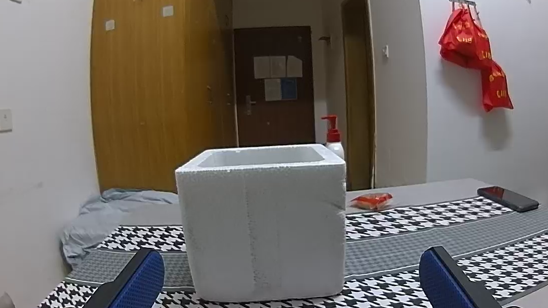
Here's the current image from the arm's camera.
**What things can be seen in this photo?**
Foam box, pump bottle, small red packet, phone, patterned tablecloth, pale bluish cloth, hanging red bags, doors

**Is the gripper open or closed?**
Open

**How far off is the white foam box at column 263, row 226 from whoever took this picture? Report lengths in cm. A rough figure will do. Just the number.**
32

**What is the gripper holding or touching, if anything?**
Nothing

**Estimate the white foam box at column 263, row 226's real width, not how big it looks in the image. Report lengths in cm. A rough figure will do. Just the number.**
18

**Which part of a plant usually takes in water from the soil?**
The roots

